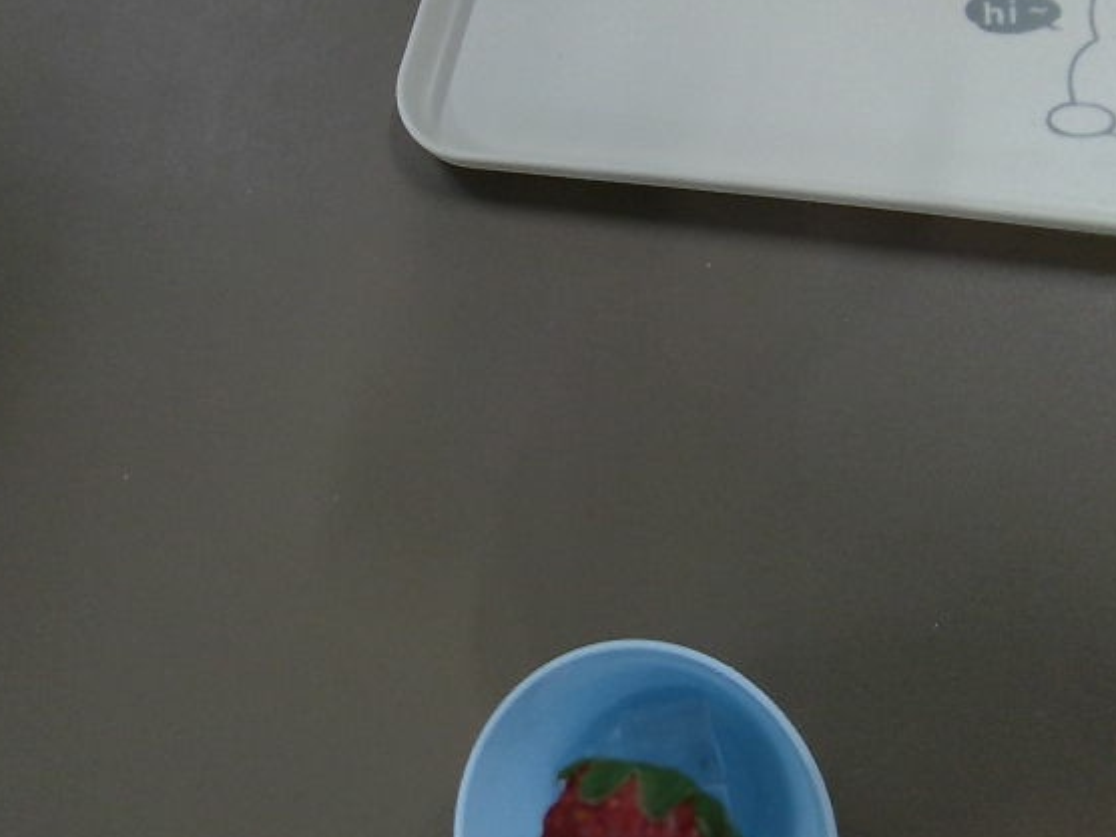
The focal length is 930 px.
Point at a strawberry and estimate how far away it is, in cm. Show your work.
Position in the image: (627, 821)
Edges: (544, 820), (727, 820)
Size in pixels = 727 - 544 = 183 px
Real size ≈ 3.6 cm
Depth = focal length · real size / size in pixels = 930 · 3.6 / 183 = 18.3 cm
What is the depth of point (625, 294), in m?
0.307
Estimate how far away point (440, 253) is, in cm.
32.8
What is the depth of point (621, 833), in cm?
17.5
